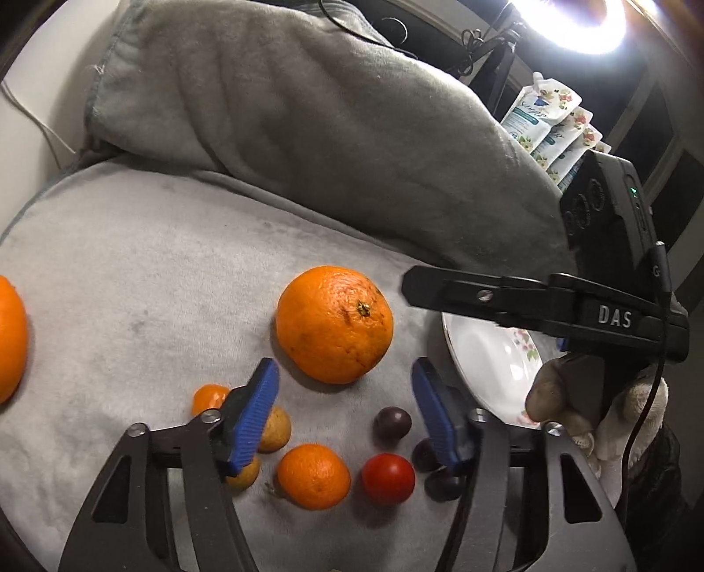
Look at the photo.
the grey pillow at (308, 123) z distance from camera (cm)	20.4
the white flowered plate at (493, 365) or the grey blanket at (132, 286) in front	grey blanket
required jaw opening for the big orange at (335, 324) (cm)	6.6
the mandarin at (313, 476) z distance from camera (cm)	9.9
